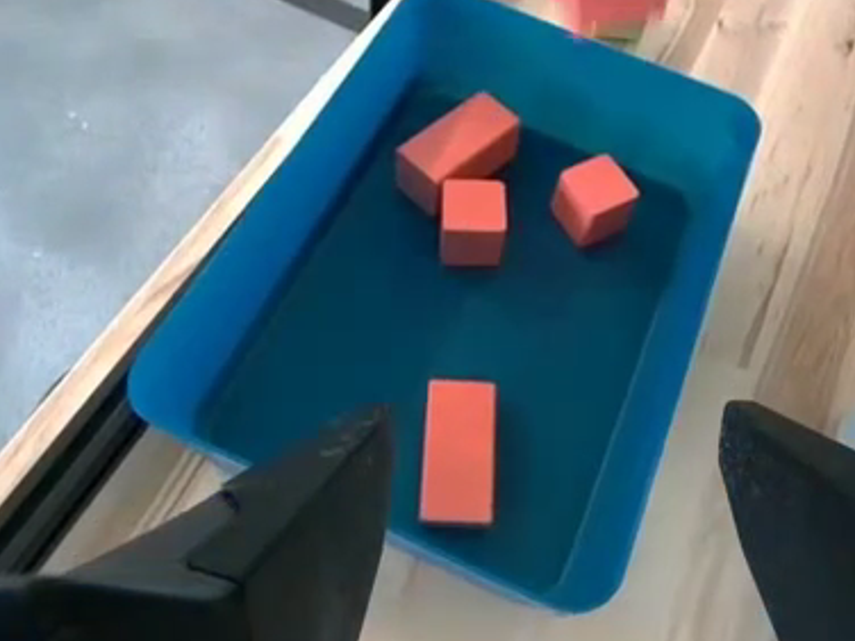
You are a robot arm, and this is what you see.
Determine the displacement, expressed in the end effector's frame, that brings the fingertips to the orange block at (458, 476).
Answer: Left: 3.0 centimetres, down: 11.1 centimetres, forward: 16.2 centimetres
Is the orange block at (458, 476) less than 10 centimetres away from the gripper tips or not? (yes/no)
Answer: No
